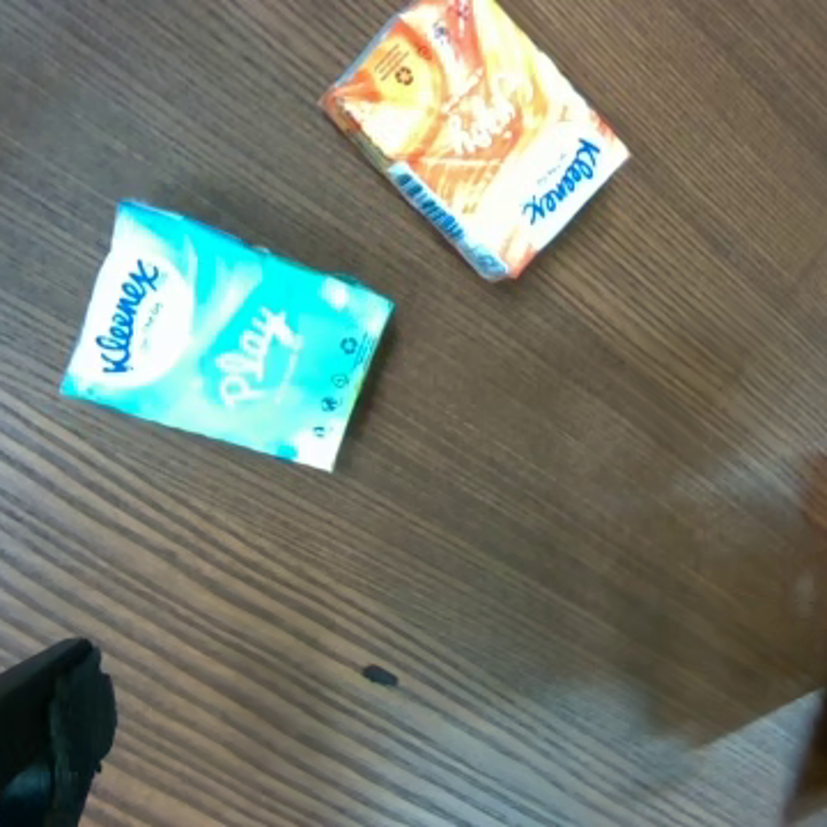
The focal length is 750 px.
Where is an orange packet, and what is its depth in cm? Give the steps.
Pixel: (472, 134)
Opposite edges: (403, 196), (548, 56)
Span in the image = sqrt((548 - 403)^2 + (196 - 56)^2) = 202 px
Actual span: about 5.6 cm
Depth = focal length * actual span / span in the image = 750 * 5.6 / 202 = 20.8 cm
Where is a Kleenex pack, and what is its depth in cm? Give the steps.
Pixel: (226, 338)
Opposite edges: (92, 296), (360, 385)
Span in the image = sqrt((360 - 92)^2 + (385 - 296)^2) = 282 px
Actual span: about 7.0 cm
Depth = focal length * actual span / span in the image = 750 * 7.0 / 282 = 18.6 cm
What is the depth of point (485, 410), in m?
0.249
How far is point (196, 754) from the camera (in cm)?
24.2
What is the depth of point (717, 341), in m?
0.270
